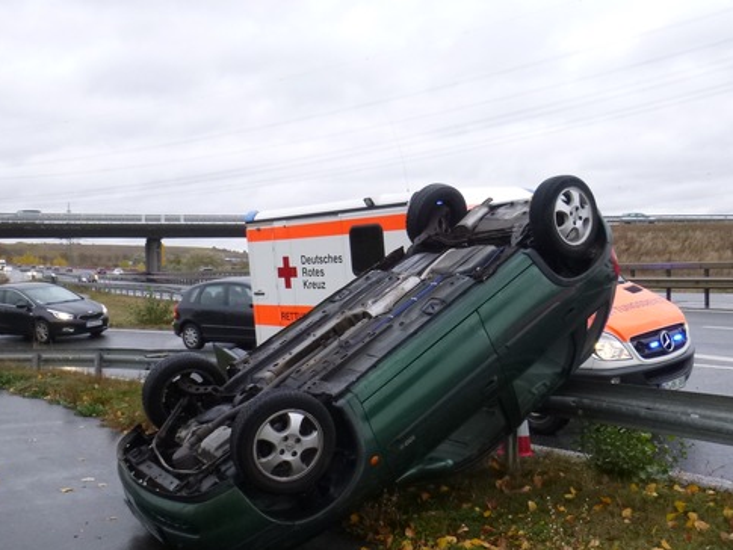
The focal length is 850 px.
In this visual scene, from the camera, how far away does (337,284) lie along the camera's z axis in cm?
1134

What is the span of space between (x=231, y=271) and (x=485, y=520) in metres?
42.8

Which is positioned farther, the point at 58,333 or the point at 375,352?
the point at 58,333

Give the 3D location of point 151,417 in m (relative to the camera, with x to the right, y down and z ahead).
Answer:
(-1.50, 1.00, 5.94)

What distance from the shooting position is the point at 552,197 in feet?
17.1

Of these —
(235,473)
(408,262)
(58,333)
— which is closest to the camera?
(235,473)

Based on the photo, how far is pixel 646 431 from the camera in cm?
545

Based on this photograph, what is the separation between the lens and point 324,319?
6026mm

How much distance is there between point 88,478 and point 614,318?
4950 millimetres

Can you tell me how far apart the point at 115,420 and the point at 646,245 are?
1648 inches

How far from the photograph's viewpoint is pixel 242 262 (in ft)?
243

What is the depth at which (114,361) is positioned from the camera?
1167 cm

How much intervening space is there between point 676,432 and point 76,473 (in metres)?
4.80

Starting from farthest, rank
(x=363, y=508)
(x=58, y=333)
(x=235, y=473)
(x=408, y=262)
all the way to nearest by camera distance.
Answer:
(x=58, y=333)
(x=408, y=262)
(x=363, y=508)
(x=235, y=473)

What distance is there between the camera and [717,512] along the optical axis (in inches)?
197

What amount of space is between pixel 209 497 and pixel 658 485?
294 centimetres

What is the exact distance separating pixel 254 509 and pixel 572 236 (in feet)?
8.38

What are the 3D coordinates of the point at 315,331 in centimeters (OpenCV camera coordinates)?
(-35, 39, 584)

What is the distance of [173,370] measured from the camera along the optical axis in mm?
6015

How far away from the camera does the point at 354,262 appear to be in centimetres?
1090

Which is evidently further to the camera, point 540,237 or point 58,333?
point 58,333

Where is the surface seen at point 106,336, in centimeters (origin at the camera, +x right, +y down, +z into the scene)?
(-673, 159, 2212)

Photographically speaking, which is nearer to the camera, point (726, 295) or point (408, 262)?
point (408, 262)
